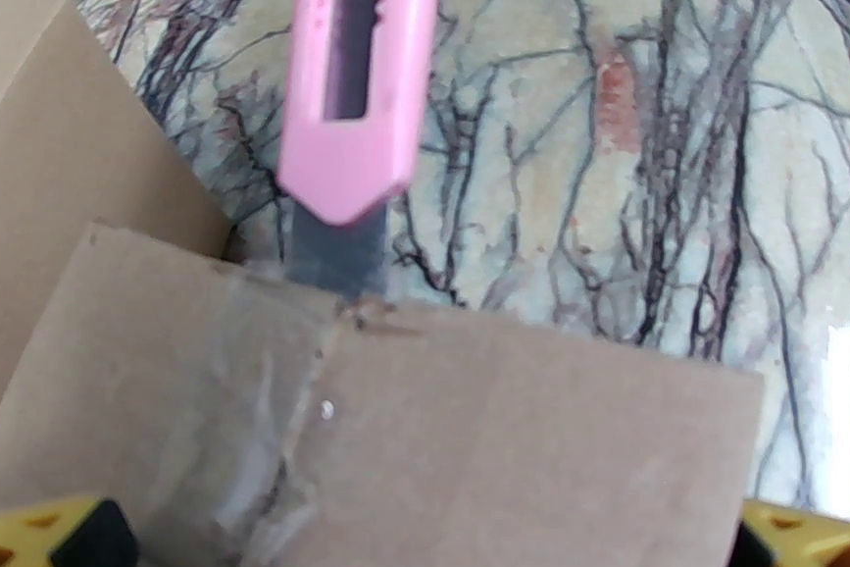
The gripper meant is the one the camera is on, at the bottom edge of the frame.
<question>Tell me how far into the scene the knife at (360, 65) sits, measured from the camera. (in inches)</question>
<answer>I'd estimate 4.4 inches.</answer>
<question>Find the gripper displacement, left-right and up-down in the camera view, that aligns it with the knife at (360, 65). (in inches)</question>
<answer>Slide 0.1 inches to the left and 2.2 inches up.</answer>
